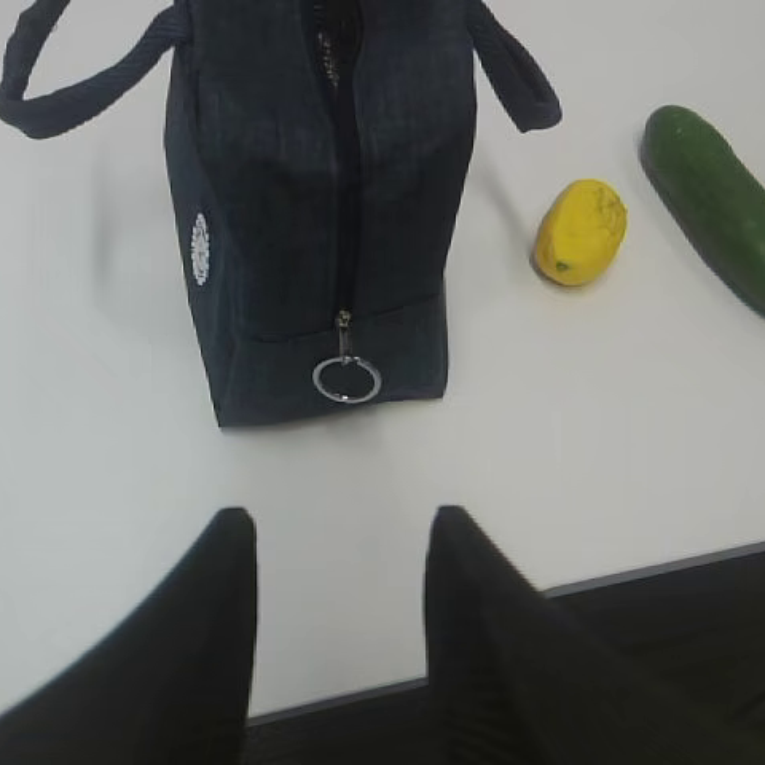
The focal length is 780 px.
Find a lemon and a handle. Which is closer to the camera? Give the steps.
Lemon: at (584, 227), depth ~ 48.4 cm
Handle: at (48, 115), depth ~ 34.5 cm
Comparison: 34.5 < 48.4
Answer: handle
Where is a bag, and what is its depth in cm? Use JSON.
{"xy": [321, 128], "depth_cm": 30.6}
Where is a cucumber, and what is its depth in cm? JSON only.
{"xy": [729, 215], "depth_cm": 50.2}
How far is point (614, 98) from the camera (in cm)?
61.5
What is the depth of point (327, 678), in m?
0.365
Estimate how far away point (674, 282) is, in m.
0.509
